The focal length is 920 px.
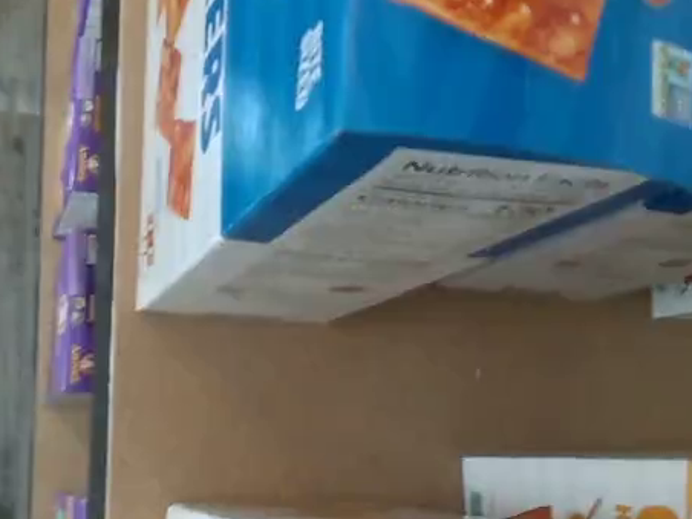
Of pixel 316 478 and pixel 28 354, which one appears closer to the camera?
pixel 316 478

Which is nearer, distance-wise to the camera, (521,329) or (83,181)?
(521,329)

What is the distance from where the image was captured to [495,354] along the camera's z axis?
0.378 m

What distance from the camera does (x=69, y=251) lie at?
0.786 meters

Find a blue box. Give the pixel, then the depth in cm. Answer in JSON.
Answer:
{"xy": [452, 60], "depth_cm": 14.2}

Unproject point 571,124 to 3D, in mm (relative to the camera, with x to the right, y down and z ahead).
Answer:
(36, -21, 147)

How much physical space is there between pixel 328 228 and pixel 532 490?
0.519 feet

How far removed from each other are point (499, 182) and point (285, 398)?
19.9cm

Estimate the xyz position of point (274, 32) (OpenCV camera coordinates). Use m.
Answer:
(-0.014, -0.044, 0.183)

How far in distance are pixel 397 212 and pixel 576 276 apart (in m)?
0.176

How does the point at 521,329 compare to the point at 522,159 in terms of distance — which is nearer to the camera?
the point at 522,159

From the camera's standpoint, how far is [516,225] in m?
0.196

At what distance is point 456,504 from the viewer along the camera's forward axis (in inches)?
14.19

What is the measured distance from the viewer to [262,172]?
0.589 feet

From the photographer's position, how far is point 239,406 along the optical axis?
1.109ft

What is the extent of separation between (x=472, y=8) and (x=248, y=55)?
0.226 feet

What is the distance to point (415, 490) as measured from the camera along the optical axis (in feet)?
1.165

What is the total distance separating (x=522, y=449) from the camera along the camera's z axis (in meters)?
0.375
